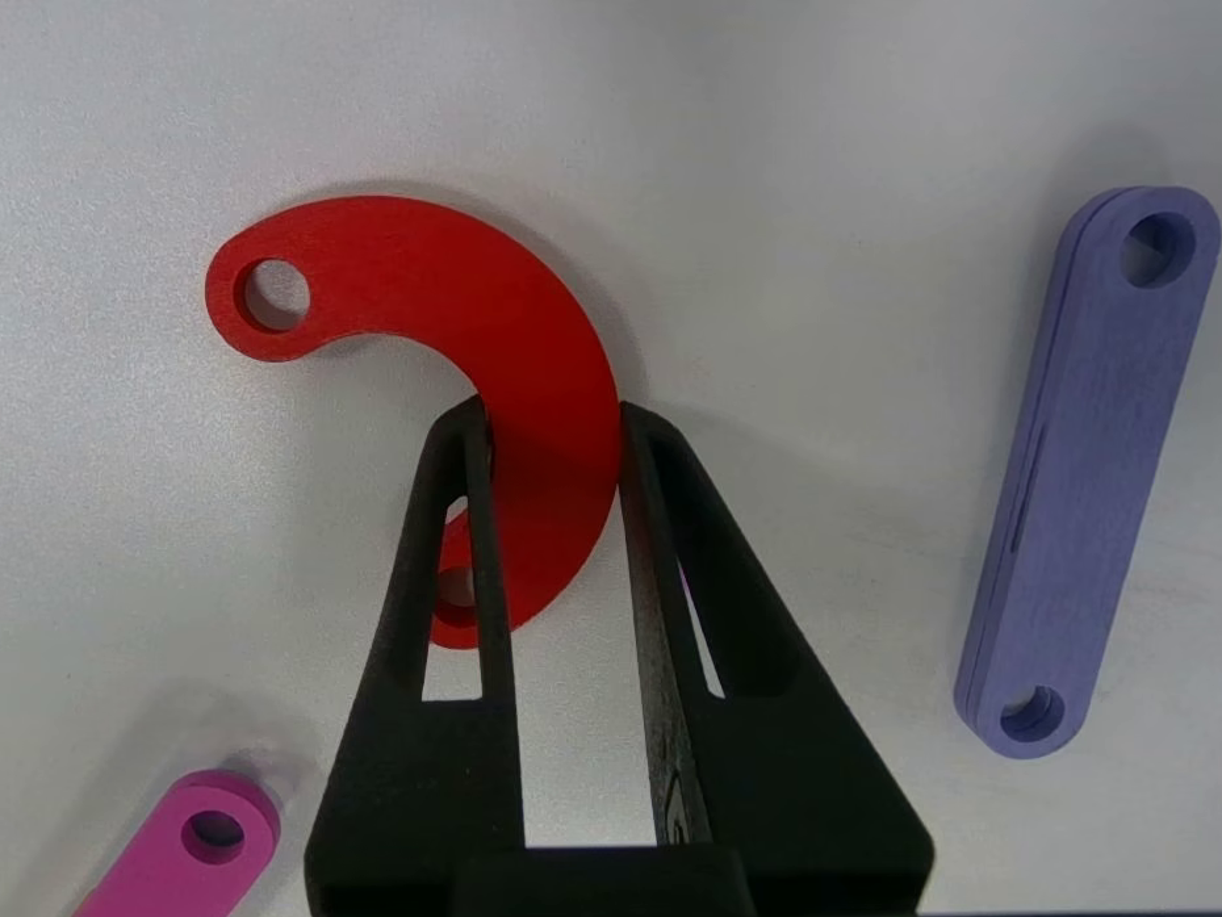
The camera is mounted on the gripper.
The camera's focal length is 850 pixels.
Along its longest axis, the purple strip at (1088, 472) measures 8.7 centimeters.
The camera is separated from the purple strip at (1088, 472) by 12.2 centimeters.
